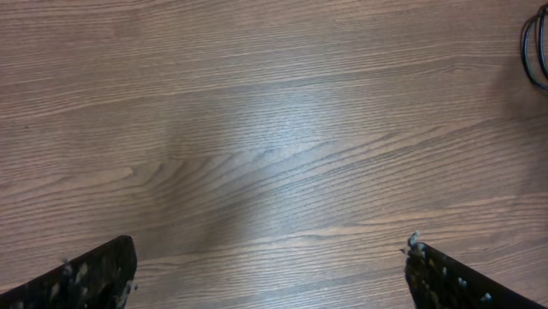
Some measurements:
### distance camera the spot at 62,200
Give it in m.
Somewhere near 0.350 m.

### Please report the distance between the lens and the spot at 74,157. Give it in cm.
Roughly 35.4 cm from the viewpoint.

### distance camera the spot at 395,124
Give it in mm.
Looks like 408 mm.

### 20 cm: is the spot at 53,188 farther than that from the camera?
Yes.

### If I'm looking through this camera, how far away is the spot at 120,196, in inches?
Its depth is about 14.1 in.

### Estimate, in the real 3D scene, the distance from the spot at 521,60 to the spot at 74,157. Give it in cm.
67.0 cm

